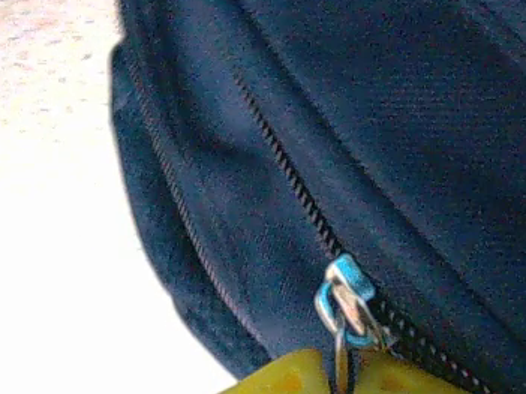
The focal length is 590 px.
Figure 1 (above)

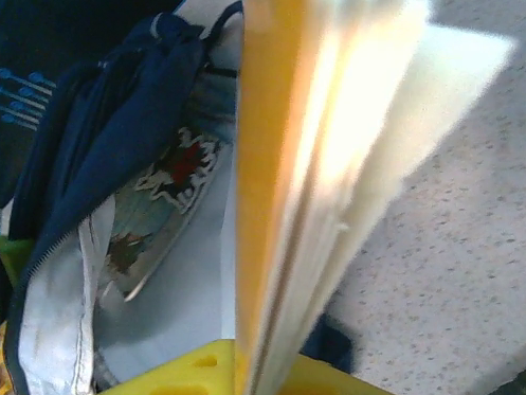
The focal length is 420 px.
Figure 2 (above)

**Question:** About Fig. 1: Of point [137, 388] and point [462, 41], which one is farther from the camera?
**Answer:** Point [137, 388]

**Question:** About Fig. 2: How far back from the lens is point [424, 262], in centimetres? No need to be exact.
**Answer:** 27 centimetres

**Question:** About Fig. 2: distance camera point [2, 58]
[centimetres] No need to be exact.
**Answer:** 57 centimetres

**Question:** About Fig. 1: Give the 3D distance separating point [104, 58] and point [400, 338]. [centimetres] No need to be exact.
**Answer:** 23 centimetres

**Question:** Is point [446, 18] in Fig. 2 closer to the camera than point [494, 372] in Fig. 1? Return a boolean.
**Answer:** False

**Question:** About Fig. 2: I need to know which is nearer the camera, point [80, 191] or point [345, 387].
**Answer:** Point [345, 387]

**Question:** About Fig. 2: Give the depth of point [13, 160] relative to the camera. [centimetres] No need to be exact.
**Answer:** 75 centimetres

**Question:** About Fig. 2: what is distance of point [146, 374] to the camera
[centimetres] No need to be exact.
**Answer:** 7 centimetres

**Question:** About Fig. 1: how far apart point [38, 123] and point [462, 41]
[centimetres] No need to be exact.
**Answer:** 25 centimetres

